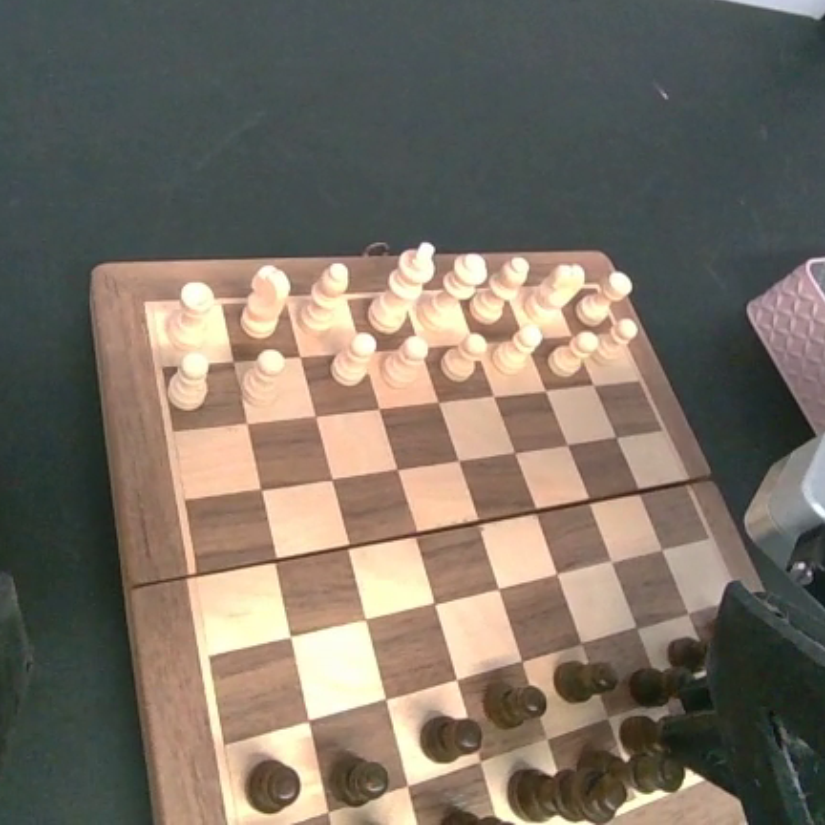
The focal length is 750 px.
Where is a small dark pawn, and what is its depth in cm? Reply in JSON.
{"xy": [577, 680], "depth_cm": 29.7}
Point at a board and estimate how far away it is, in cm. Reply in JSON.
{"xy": [216, 482], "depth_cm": 29.8}
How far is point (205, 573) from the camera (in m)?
0.280
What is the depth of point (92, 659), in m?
0.276
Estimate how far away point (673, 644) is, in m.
0.327
